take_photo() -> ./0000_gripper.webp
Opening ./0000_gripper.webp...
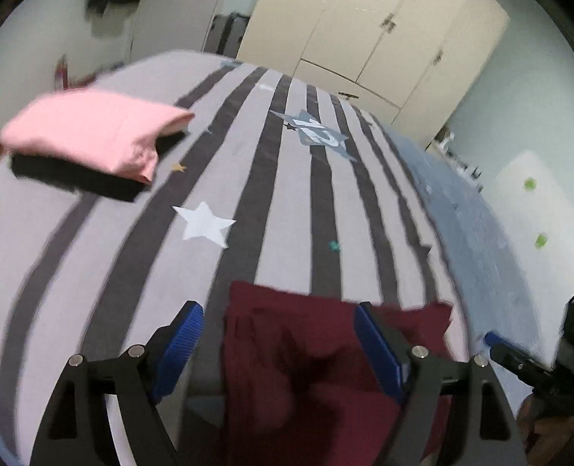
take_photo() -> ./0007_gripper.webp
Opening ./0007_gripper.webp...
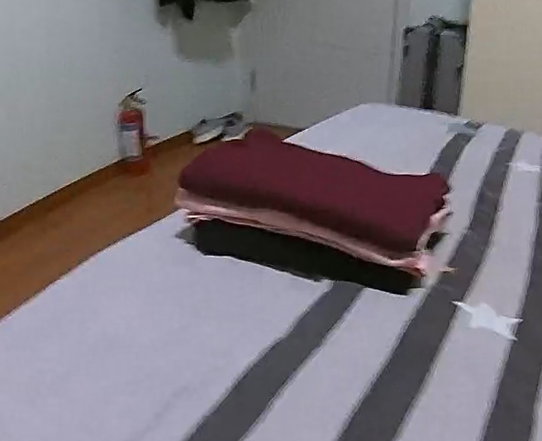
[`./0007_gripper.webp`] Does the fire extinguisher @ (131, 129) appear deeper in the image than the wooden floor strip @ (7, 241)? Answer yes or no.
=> Yes.
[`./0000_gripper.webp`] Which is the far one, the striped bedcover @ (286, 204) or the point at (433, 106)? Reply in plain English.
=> Between the striped bedcover @ (286, 204) and the point at (433, 106), the object deeper in the scene is the point at (433, 106).
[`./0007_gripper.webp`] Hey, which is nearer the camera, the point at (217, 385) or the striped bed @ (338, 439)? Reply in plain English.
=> Between the point at (217, 385) and the striped bed @ (338, 439), the one closer to the camera is the striped bed @ (338, 439).
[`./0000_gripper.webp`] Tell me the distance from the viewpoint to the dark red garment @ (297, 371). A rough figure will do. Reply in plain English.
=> Along the camera's viewing axis, the dark red garment @ (297, 371) is 0.18 m out.
